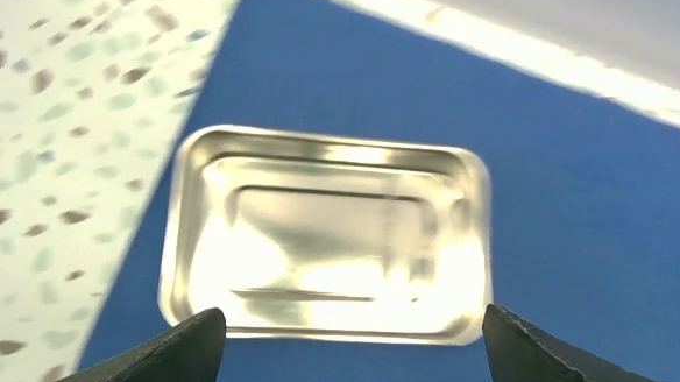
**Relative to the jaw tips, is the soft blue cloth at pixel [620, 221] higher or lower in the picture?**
higher

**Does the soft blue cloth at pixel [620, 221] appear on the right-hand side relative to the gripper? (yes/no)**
yes

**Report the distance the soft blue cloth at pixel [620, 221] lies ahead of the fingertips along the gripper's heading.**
22.3 cm

